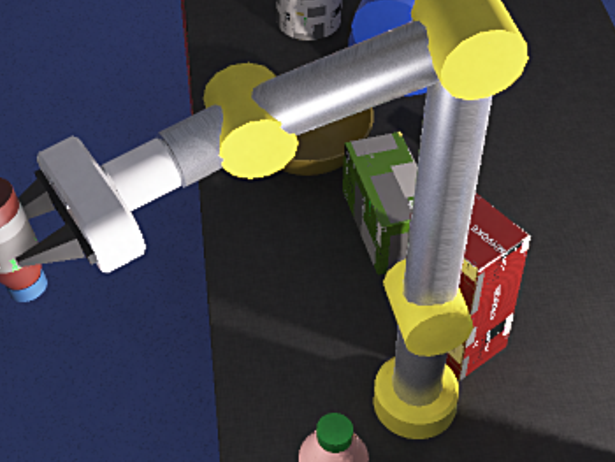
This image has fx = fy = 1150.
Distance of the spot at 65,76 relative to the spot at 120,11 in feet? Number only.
0.8
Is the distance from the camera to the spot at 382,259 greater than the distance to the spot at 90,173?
yes
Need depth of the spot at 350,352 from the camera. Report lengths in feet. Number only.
3.9
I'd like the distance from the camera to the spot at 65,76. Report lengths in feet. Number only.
8.4
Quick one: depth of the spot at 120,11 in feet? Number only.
8.9
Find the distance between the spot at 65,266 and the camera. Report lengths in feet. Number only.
7.2
